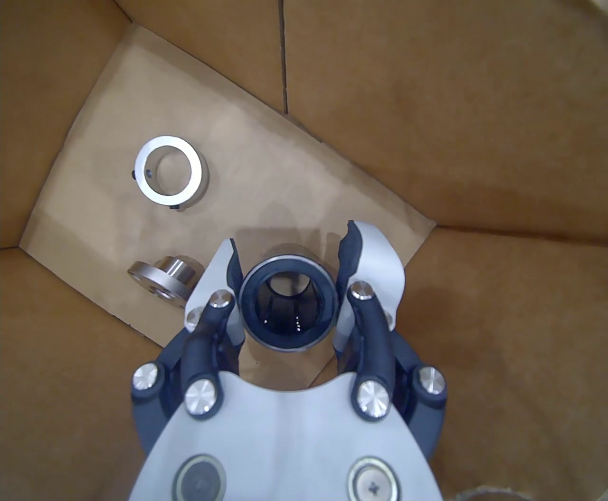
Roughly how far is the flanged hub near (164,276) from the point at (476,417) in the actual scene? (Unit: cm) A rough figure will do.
Somewhere around 18 cm.
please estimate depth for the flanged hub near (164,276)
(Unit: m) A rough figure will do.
Close to 0.14 m.
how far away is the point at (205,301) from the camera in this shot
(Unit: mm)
Somewhere near 89 mm.
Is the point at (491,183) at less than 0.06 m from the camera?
Nope.
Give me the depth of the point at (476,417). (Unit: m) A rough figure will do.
0.09 m, roughly.
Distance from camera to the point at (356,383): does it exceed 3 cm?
Yep.
